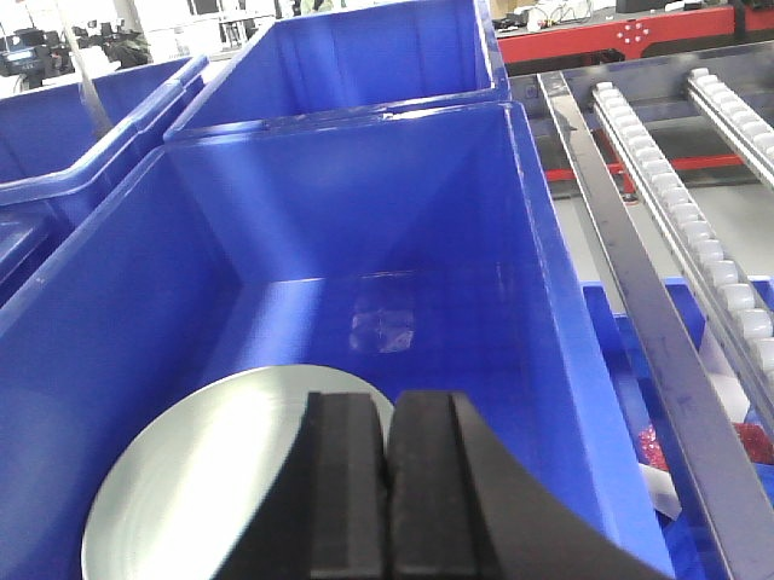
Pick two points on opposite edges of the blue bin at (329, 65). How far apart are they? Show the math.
Actual size ≈ 34.0 cm
Edge pixels: (215, 80), (496, 45)
Size in the image = √((496 - 215)² + (80 - 45)²) = 283 px
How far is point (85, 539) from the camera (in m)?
0.379
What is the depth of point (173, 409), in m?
0.464
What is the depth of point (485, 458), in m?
0.092
